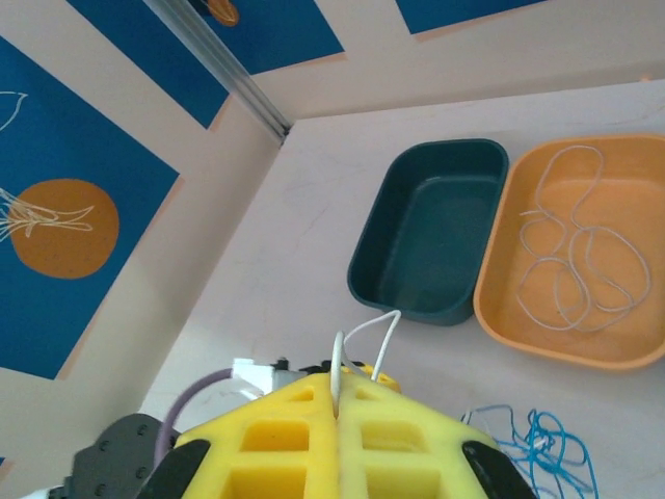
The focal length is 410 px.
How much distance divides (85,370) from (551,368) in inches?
27.79

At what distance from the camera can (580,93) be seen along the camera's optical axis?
54.2cm

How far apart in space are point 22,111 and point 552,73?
29.75 inches

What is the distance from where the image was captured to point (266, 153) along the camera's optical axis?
0.940 metres

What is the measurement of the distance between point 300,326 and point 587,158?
42.2cm

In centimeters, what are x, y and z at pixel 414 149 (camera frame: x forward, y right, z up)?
(56.5, 11.6, 13.9)

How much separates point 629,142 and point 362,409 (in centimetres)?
47.2

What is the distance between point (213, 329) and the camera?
706 mm

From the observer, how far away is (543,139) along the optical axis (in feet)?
1.762

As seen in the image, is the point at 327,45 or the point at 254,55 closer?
the point at 327,45

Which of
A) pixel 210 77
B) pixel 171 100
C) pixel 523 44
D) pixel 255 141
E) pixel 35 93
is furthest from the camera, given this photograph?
pixel 255 141

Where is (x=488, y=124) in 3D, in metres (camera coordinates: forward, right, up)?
(0.600, 0.234, 0.185)

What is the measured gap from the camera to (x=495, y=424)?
406 mm

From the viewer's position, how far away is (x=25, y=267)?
1.999 ft

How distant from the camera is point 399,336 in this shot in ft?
1.676

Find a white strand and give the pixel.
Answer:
[387, 341]

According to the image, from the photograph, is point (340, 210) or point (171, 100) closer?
point (340, 210)

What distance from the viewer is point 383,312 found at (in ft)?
1.765
